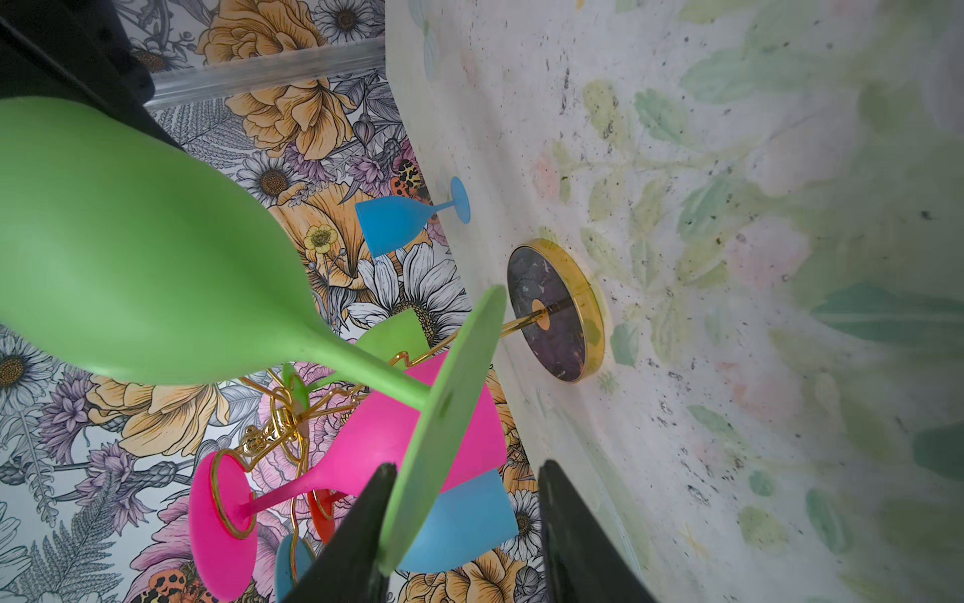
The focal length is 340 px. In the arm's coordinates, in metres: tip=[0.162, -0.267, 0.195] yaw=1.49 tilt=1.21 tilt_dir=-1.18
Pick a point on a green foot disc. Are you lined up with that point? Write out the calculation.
Green foot disc: at (442, 428)
Going straight down, the gripper lands at: (873, 276)
Gap right in the picture ≈ -0.011 m
Gap up in the picture ≈ 0.020 m, ignoring height (the point only appears below the landing spot because of the viewpoint)
Picture right, in the arm's axes = (cos(yaw), sin(yaw)) = (cos(1.49), sin(1.49)) = (0.081, 0.997)
Picture up, in the arm's axes = (-sin(yaw), cos(yaw)) = (-0.997, 0.081)
Move = gap right × picture right + gap up × picture up = -0.011 × (0.081, 0.997) + 0.020 × (-0.997, 0.081) = (-0.021, -0.009) m
Goal = tip + move = (0.162, -0.267) + (-0.021, -0.009) = (0.141, -0.276) m
Length of the move = √((-0.021)² + (-0.009)²) = 0.023 m
Lined up (within 0.02 m)? 0.023 ≥ 0.02, so no
